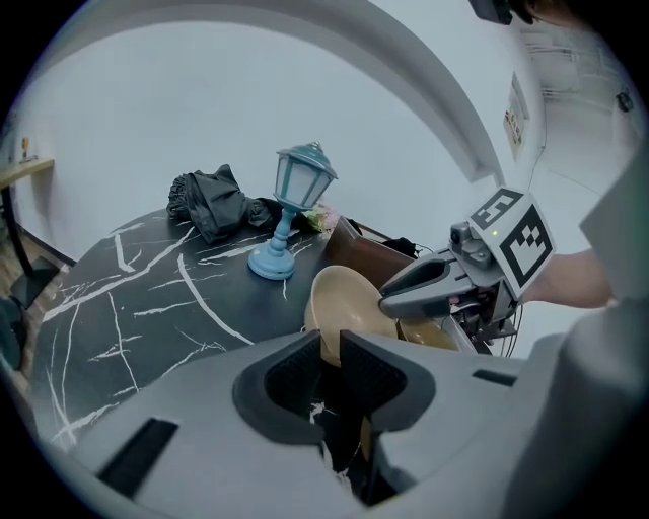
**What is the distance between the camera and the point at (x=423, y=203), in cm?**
~69.6 cm

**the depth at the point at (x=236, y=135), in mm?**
~371 mm

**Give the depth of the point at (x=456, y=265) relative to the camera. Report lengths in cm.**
~13.6 cm

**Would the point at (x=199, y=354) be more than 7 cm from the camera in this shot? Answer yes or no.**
yes

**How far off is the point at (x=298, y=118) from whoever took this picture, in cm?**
~39.2 cm

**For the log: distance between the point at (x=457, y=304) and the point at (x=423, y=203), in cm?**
~76.3 cm

